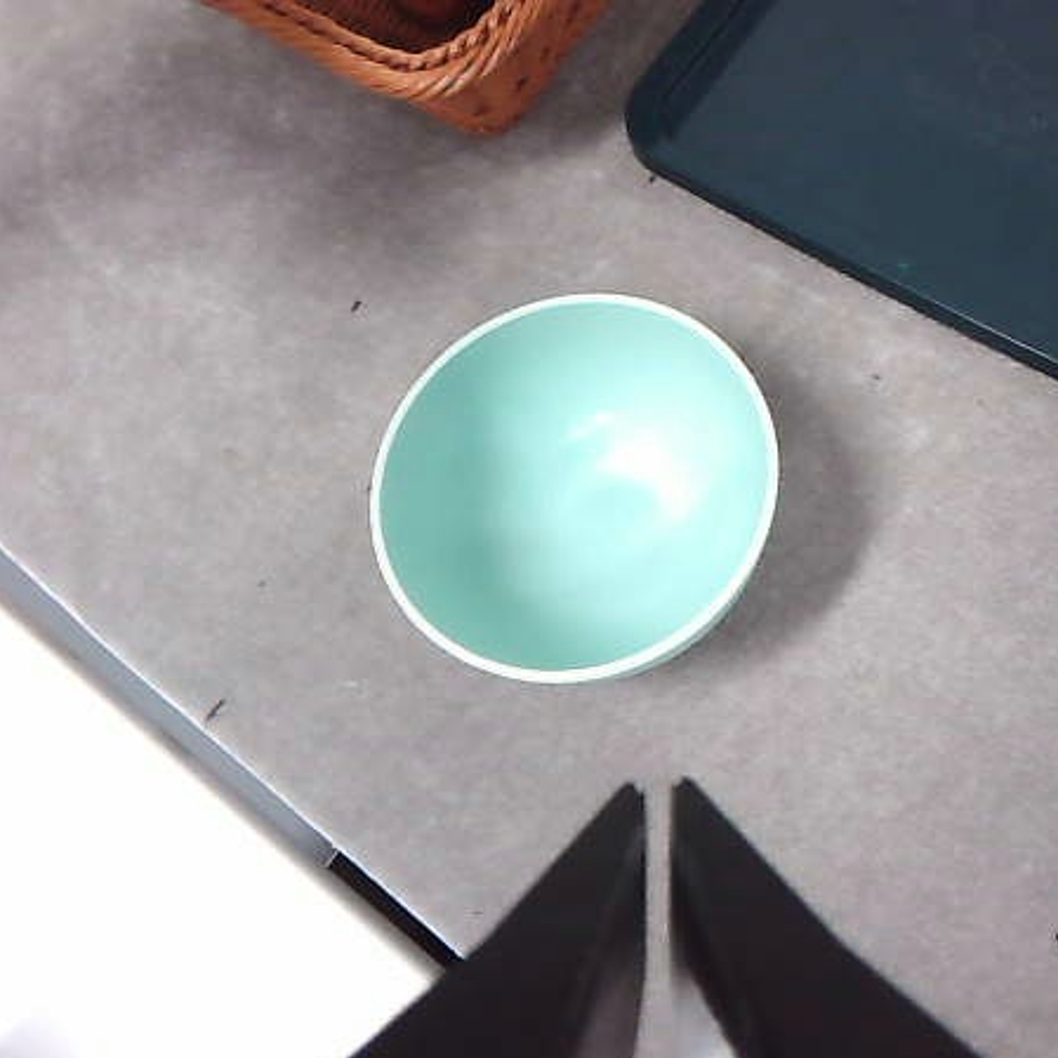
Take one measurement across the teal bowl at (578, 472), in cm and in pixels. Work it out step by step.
True size ≈ 11.9 cm
Edge pixels: (373, 488), (776, 488)
Size in pixels = 776 - 373 = 403 px
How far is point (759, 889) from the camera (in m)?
0.09
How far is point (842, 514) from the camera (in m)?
0.34
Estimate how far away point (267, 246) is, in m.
0.43
